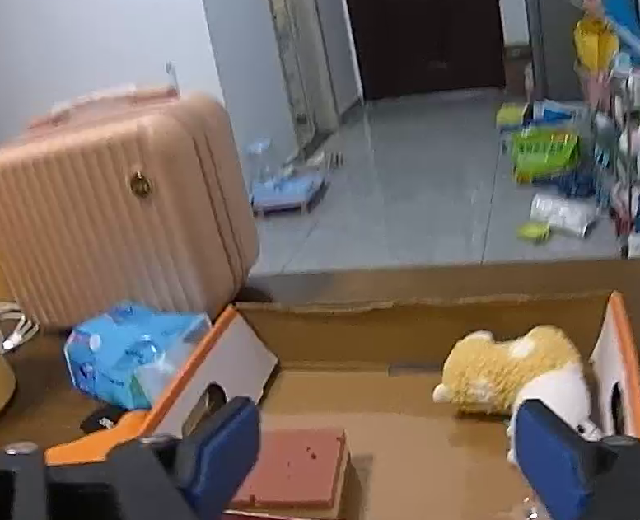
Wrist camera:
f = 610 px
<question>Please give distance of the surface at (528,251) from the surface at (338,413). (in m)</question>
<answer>1.87 metres</answer>
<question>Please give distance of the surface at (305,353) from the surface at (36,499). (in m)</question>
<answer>0.47 metres</answer>
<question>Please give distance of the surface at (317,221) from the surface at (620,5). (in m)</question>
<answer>1.71 metres</answer>
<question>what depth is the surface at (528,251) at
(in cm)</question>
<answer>219 centimetres</answer>
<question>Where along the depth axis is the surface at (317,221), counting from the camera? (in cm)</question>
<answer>290 centimetres</answer>
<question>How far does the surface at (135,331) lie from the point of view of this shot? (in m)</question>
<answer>0.55 metres</answer>
